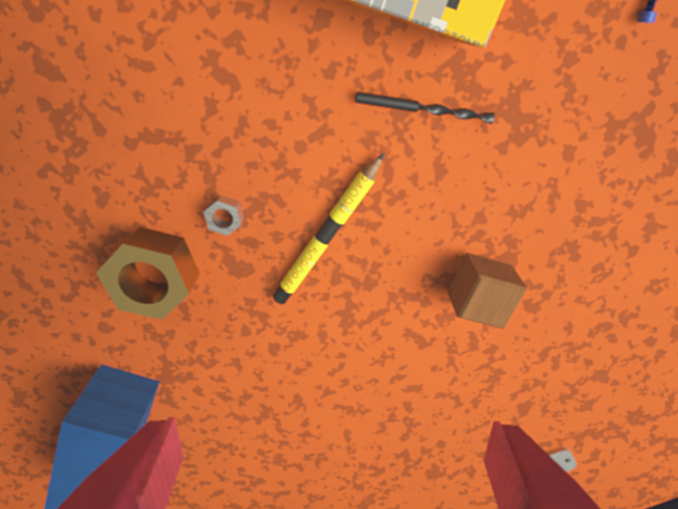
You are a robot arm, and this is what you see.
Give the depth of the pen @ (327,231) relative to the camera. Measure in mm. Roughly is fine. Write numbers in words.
two hundred twenty-one millimetres

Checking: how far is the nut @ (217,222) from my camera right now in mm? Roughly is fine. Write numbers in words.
two hundred twenty-three millimetres

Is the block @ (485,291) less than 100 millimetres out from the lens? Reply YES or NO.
NO

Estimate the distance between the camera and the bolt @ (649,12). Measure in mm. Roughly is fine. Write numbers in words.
one hundred eighty millimetres

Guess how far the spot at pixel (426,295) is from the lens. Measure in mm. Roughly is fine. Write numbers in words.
two hundred forty-nine millimetres

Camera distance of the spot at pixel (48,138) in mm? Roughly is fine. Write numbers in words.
two hundred nine millimetres

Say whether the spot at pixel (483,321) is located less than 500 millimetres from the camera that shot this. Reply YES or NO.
YES

